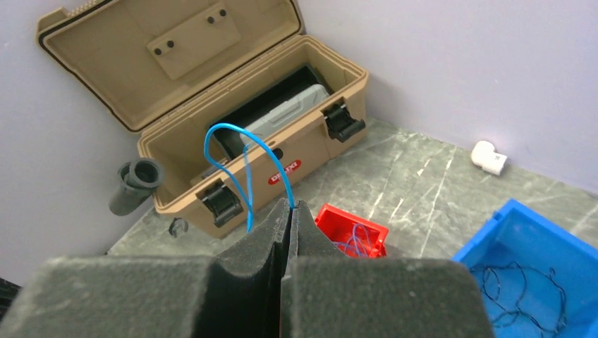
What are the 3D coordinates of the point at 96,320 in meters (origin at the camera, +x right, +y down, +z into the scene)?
(-0.020, 0.015, 0.029)

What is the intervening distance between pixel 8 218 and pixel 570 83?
0.97 metres

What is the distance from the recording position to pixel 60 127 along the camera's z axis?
0.58 meters

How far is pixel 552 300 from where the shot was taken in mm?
428

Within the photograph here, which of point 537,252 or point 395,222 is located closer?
point 537,252

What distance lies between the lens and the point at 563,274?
416 millimetres

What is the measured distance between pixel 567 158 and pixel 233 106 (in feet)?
2.08

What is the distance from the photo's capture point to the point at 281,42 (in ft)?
2.28

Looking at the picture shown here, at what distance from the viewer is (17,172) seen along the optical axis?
0.56 metres

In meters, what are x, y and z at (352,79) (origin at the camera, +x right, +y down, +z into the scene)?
(0.093, -0.173, 0.596)

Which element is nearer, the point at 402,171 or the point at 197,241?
the point at 402,171

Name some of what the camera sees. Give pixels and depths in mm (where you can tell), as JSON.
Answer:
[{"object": "white fitting", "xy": [489, 156], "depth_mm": 554}, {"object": "grey pipe", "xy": [134, 183], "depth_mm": 491}, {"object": "blue cable", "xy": [227, 126]}]

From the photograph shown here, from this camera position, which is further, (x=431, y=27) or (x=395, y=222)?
(x=395, y=222)

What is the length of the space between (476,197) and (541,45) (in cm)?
26.2

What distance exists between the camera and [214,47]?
643 millimetres

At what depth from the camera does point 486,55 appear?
18.12 inches

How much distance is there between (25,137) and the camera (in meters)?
0.55

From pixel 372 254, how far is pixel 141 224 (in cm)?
57.0
